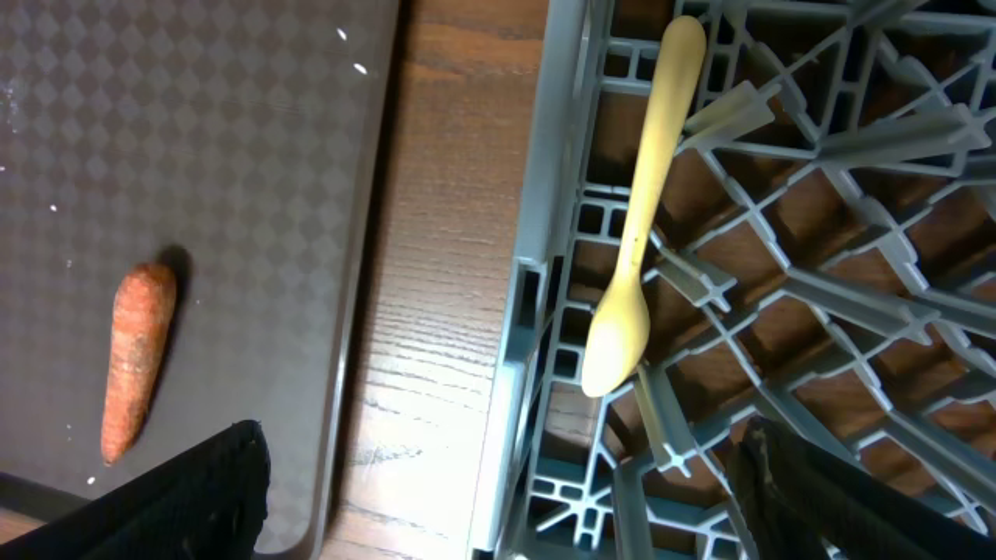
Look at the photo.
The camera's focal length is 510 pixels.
Q: Suppose the robot wants the orange carrot dead centre in its view. Should it rotate the camera left or right?
A: Left
Q: Gust hitting the orange carrot on its centre-facing side: would it move right or left in the photo?
A: Left
